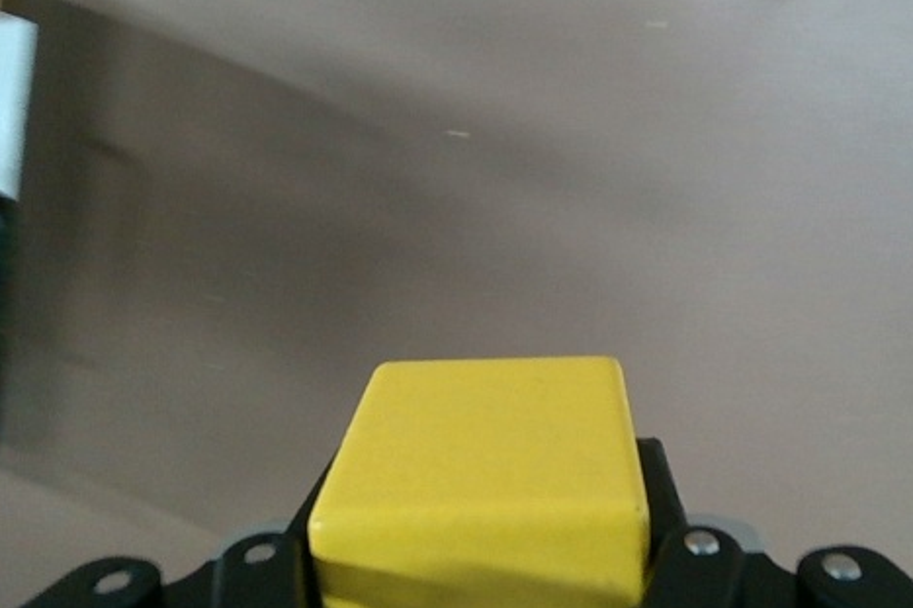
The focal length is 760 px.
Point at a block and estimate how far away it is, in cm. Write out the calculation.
Location: (478, 528)
Opposite edges: (313, 511), (648, 511)
Size in the image = 648 - 313 = 335 px
Real size: about 5.0 cm
Depth = focal length * real size / size in the image = 760 * 5.0 / 335 = 11.3 cm
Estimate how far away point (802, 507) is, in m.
0.488
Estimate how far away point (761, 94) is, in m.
0.428
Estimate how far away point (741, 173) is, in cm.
44.1
